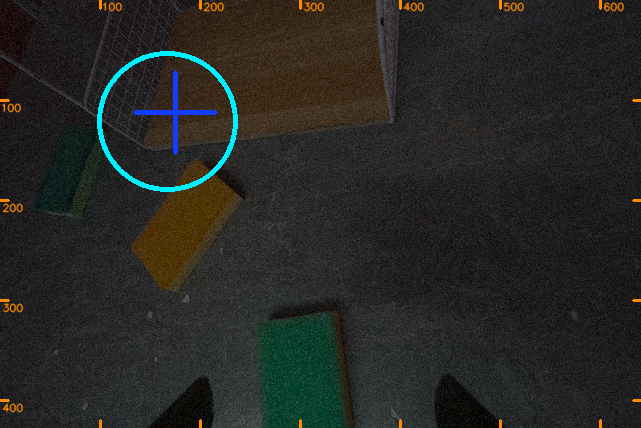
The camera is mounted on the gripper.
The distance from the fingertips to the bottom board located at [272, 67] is 12.1 inches.
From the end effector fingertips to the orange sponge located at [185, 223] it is 9.4 inches.
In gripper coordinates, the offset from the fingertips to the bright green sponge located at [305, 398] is 0.4 inches left, 4.2 inches down and 2.9 inches forward.
